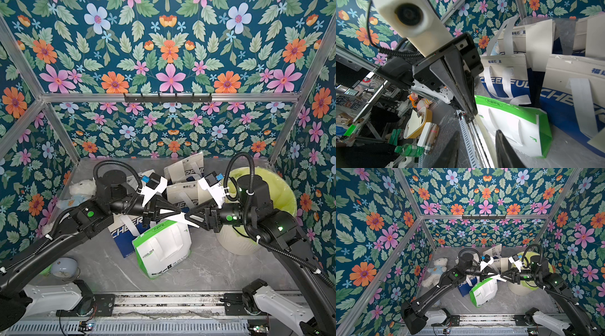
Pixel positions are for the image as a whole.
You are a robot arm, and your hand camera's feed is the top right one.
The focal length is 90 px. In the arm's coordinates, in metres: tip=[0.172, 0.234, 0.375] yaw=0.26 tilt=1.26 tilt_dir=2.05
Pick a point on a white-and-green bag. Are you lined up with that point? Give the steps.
White-and-green bag: at (517, 123)
Where the gripper would land, going straight down: (534, 162)
Offset right in the image ~ 0.018 m, ignoring height (the point only appears left of the landing spot because of the viewpoint)
Offset up in the image ~ 0.051 m
Image right, in the arm's axes = (cos(yaw), sin(yaw)) = (cos(0.26), sin(0.26)) = (0.966, 0.257)
Image up, in the arm's axes = (-sin(yaw), cos(yaw)) = (-0.257, 0.966)
Move = offset right * image right + offset up * image up = 0.018 * (0.966, 0.257) + 0.051 * (-0.257, 0.966) = (0.004, 0.054) m
Target = tip + move = (0.172, 0.234) + (0.004, 0.054) = (0.176, 0.288) m
Length of the move = sqrt(0.004**2 + 0.054**2) = 0.054 m
Lined up (within 0.02 m)? 0.054 >= 0.02, so no
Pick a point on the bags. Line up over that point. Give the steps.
Bags: at (540, 43)
Where the gripper would land, going straight down: (534, 162)
Offset right in the image ~ 0.137 m
Offset up in the image ~ 0.232 m
Image right, in the arm's axes = (cos(yaw), sin(yaw)) = (cos(0.26), sin(0.26)) = (0.966, 0.257)
Image up, in the arm's axes = (-sin(yaw), cos(yaw)) = (-0.257, 0.966)
Move = offset right * image right + offset up * image up = 0.137 * (0.966, 0.257) + 0.232 * (-0.257, 0.966) = (0.073, 0.259) m
Target = tip + move = (0.172, 0.234) + (0.073, 0.259) = (0.245, 0.493) m
Length of the move = sqrt(0.073**2 + 0.259**2) = 0.269 m
Lined up already (within 0.02 m)? 0.269 >= 0.02, so no
